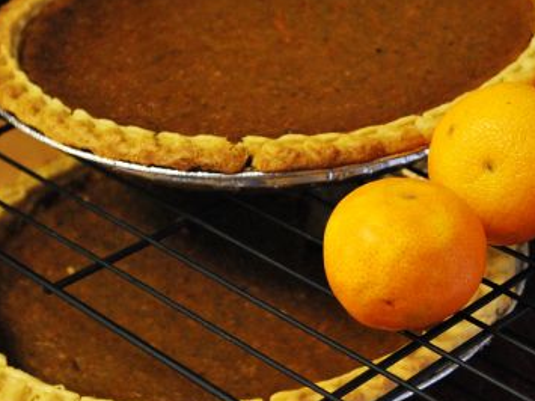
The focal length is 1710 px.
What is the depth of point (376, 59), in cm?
74.6
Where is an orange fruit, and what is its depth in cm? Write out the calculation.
Pixel: (403, 254)
Edge pixels: (323, 251), (486, 255)
Apparent size = sqrt((486 - 323)^2 + (255 - 251)^2) = 163 px
Physical size: about 5.5 cm
Depth = focal length * physical size / apparent size = 1710 * 5.5 / 163 = 57.7 cm
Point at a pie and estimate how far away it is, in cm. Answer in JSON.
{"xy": [273, 38], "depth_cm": 76.6}
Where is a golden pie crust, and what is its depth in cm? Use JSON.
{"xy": [255, 146], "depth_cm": 67.2}
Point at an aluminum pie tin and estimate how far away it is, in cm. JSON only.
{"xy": [219, 177], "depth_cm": 66.8}
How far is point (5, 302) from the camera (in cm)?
73.3
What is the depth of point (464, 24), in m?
0.773
